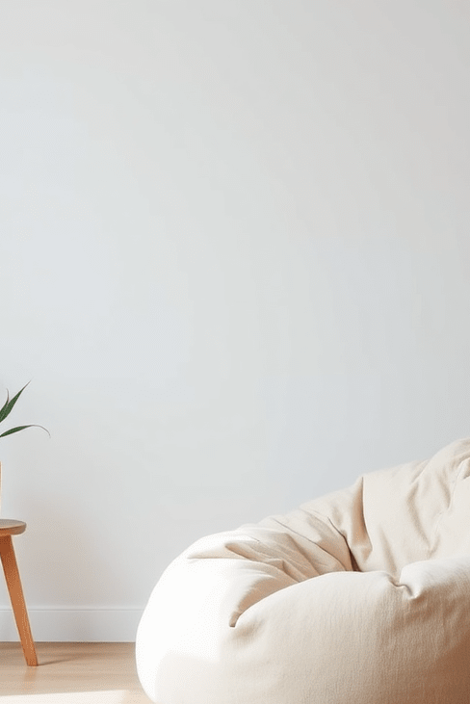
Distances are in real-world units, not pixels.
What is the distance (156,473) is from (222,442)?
0.24 m

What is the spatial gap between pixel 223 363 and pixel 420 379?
635 millimetres

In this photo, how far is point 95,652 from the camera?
3.58m

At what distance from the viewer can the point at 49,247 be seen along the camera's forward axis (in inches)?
153

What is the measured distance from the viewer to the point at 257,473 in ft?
12.5

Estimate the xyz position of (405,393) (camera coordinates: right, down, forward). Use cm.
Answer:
(55, 13, 379)

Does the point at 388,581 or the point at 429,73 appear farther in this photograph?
the point at 429,73

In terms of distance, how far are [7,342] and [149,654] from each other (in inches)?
57.4

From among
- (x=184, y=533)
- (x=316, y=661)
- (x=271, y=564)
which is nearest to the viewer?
(x=316, y=661)

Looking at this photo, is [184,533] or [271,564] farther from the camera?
[184,533]

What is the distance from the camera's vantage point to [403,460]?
12.4ft

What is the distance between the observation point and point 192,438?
382cm

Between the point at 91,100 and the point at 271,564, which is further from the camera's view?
the point at 91,100

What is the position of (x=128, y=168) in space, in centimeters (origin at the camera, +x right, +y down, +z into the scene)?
(-34, -58, 388)

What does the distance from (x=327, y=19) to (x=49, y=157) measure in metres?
0.99

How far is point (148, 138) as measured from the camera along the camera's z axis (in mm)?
3880

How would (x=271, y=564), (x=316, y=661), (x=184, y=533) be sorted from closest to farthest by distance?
(x=316, y=661)
(x=271, y=564)
(x=184, y=533)

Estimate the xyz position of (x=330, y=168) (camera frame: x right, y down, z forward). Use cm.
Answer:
(31, -59, 385)

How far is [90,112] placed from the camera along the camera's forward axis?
3.90 metres

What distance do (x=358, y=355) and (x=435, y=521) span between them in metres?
0.77

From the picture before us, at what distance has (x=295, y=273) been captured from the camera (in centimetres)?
384

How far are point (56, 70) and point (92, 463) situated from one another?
4.15 ft

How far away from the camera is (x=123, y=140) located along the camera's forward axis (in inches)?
153
